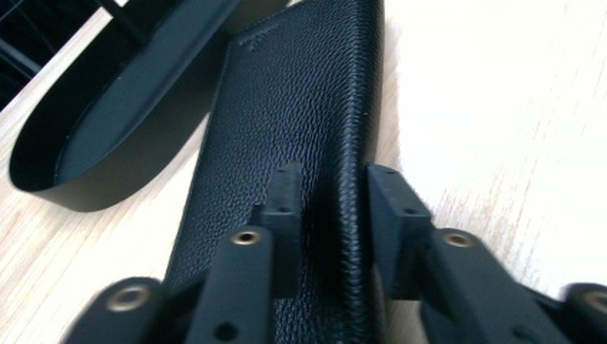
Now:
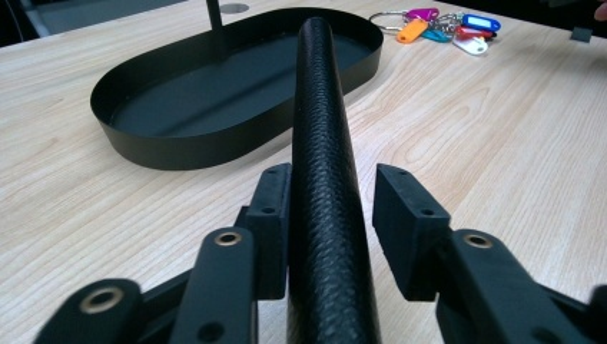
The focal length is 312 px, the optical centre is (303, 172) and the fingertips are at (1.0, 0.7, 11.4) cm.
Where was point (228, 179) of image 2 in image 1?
[165, 193]
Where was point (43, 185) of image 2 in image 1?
[11, 269]
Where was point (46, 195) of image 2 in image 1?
[13, 280]
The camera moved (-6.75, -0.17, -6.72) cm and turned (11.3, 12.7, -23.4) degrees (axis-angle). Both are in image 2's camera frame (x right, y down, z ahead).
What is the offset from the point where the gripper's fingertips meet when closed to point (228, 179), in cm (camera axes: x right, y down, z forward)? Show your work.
In image 1: (165, 193)
Lens distortion: small
Corrected for the turn = (165, 193) rotated by (-11.3, -12.7, 23.4) degrees = (60, 180)
Disparity in x = 60 - 228 = -168 px
Pixels from centre = 60 - 303 = -243 px
Depth = (focal length * move right - pixels from centre * move ahead) / disparity = (312 * (-6.75) - (-243) * (-6.72)) / (-168) = (-2106 - 1632.96) / (-168) = -3738.96 / (-168) = 22.3 cm
Right of the camera = (x - centre x) * depth / focal length = (228 - 303) * 22.3 / 312 = -5.4 cm
Down from the camera = (y - centre y) * depth / focal length = (179 - 172) * 22.3 / 312 = 0.5 cm
Offset = (right, down, depth) - fingertips = (-5.4, 0.5, 22.3) - (1.0, 0.7, 11.4) = (-6.4, -0.2, 10.9) cm
Would closing now pinch that exact spot? no
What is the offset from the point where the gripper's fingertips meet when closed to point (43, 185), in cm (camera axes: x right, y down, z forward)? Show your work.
In image 1: (11, 269)
Lens distortion: small
Corrected for the turn = (11, 269) rotated by (-11.3, -12.7, 23.4) degrees = (-217, 188)
Disparity in x = -217 - 43 = -260 px
Pixels from centre = -217 - 303 = -520 px
Depth = (focal length * move right - pixels from centre * move ahead) / disparity = (312 * (-6.75) - (-520) * (-6.72)) / (-260) = (-2106 - 3494.4) / (-260) = -5600.4 / (-260) = 21.5 cm
Right of the camera: about -18.2 cm
Down from the camera: about 0.9 cm
Offset = (right, down, depth) - fingertips = (-18.2, 0.9, 21.5) - (1.0, 0.7, 11.4) = (-19.2, 0.2, 10.1) cm
Would closing now pinch that exact spot? no
